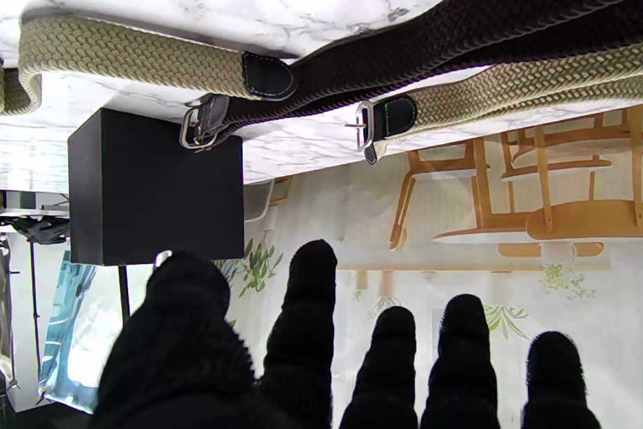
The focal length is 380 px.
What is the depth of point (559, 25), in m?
0.192
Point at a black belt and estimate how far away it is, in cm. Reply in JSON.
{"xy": [524, 16], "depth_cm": 17.2}
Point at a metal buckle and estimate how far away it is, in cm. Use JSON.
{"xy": [202, 118], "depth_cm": 32.4}
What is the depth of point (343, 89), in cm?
24.0
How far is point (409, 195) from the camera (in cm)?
72.0
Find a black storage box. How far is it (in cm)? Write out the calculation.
Location: (154, 192)
Edges: (154, 119), (157, 253)
Span in pixels = √((157 − 154)² + (253 − 119)²) = 134 px
True span ≈ 13.3 cm
Depth = focal length × true span / span in pixels = 380 × 13.3 / 134 = 37.7 cm
